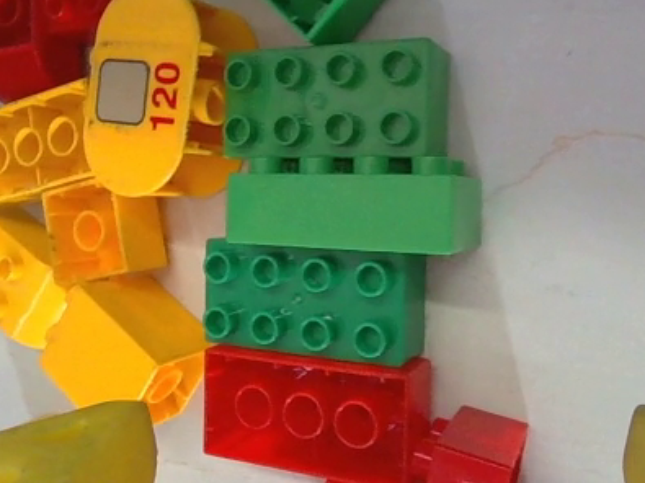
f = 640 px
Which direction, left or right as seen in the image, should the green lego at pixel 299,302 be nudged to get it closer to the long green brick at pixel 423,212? right
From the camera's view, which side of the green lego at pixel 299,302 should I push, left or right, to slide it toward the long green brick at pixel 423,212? left
